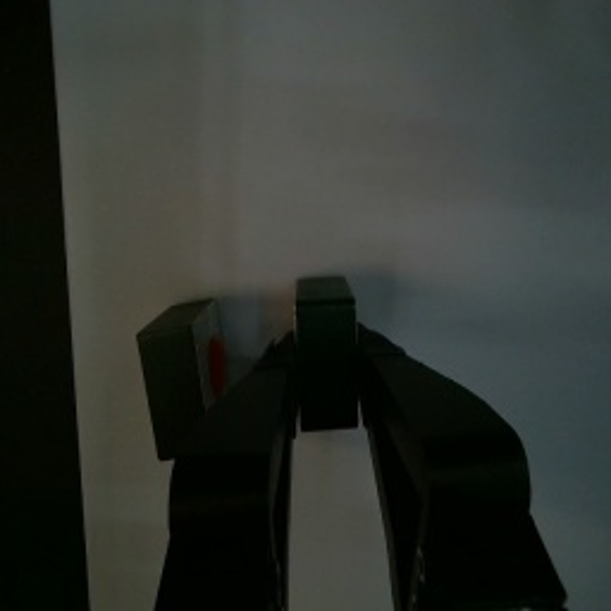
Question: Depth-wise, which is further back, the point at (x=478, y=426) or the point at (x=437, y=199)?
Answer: point at (x=437, y=199)

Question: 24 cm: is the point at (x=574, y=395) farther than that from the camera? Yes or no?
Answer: No

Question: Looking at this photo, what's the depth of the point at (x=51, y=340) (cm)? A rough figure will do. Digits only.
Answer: 17

